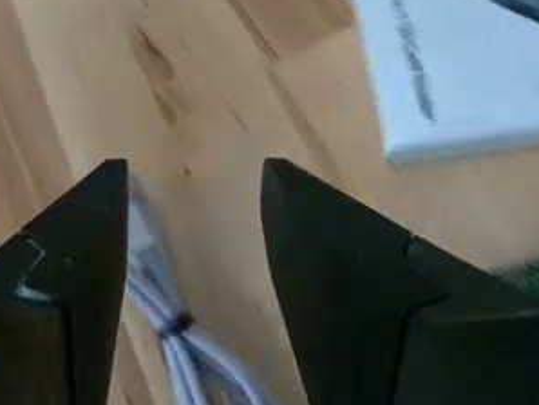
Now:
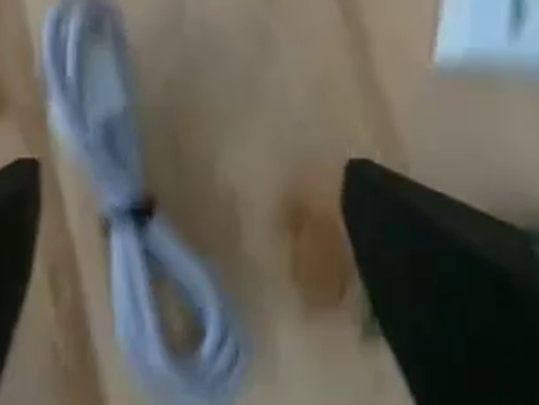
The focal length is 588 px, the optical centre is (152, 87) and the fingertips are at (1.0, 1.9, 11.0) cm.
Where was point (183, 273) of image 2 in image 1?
[220, 368]
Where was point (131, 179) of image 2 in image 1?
[170, 303]
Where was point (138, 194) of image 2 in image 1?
[177, 314]
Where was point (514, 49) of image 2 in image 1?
[436, 133]
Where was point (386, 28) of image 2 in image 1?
[343, 145]
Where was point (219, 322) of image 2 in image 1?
[260, 400]
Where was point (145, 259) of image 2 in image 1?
[191, 365]
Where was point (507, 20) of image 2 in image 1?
[420, 113]
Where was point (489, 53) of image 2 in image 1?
[418, 141]
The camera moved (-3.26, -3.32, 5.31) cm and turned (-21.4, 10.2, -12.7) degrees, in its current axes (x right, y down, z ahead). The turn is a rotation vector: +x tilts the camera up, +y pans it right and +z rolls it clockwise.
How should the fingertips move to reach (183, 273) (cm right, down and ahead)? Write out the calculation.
Same point in image 1: (220, 368)
Lens distortion: small
Corrected for the turn = (220, 368) rotated by (21.4, -10.2, 12.7) degrees = (79, 127)
Shift in y = 127 − 273 = -146 px
Pixels from centre = 127 − 87 = 40 px
Depth = (focal length × move down − pixels from centre × move ahead) ÷ shift = (588 × (-3.32) − 40 × 5.31) ÷ (-146) = (-1952.16 − 212.4) ÷ (-146) = -2164.56 ÷ (-146) = 14.8 cm
Right of the camera = (x − centre x) × depth ÷ focal length = (183 − 152) × 14.8 ÷ 588 = 0.8 cm
Down from the camera = (y − centre y) × depth ÷ focal length = (273 − 87) × 14.8 ÷ 588 = 4.7 cm
Offset = (right, down, depth) − fingertips = (0.8, 4.7, 14.8) − (1.0, 1.9, 11.0) = (-0.2, 2.8, 3.8) cm
Would the fingertips close on that exact spot? no
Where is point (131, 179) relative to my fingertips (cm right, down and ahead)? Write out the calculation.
Same point in image 1: (170, 303)
Lens distortion: small
Corrected for the turn = (170, 303) rotated by (21.4, -10.2, 12.7) degrees = (44, 64)
Shift in y = 64 − 179 = -115 px
Pixels from centre = 64 − 87 = -23 px
Depth = (focal length × move down − pixels from centre × move ahead) ÷ shift = (588 × (-3.32) − (-23) × 5.31) ÷ (-115) = (-1952.16 − (-122.13)) ÷ (-115) = -1830.03 ÷ (-115) = 15.9 cm
Right of the camera = (x − centre x) × depth ÷ focal length = (131 − 152) × 15.9 ÷ 588 = -0.6 cm
Down from the camera = (y − centre y) × depth ÷ focal length = (179 − 87) × 15.9 ÷ 588 = 2.5 cm
Offset = (right, down, depth) − fingertips = (-0.6, 2.5, 15.9) − (1.0, 1.9, 11.0) = (-1.6, 0.6, 4.9) cm
Would the fingertips close on that exact spot? no
